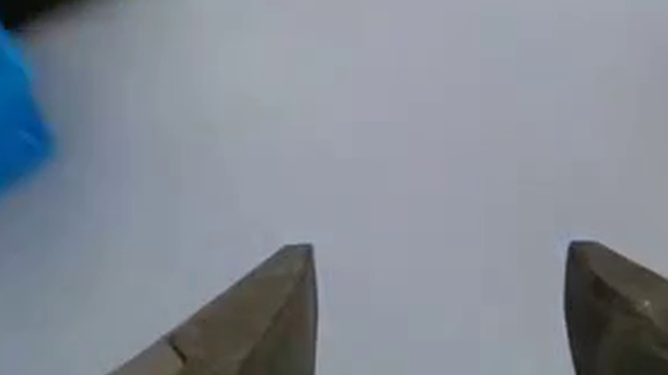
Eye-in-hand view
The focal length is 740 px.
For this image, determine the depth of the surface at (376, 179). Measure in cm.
33.4 centimetres

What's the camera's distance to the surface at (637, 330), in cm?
8.0 centimetres

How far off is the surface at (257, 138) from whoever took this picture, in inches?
14.2 inches

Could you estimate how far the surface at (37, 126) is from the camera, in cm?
36.4 centimetres

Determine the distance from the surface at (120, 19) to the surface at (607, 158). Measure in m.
0.283 metres

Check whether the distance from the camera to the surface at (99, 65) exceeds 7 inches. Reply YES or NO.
YES

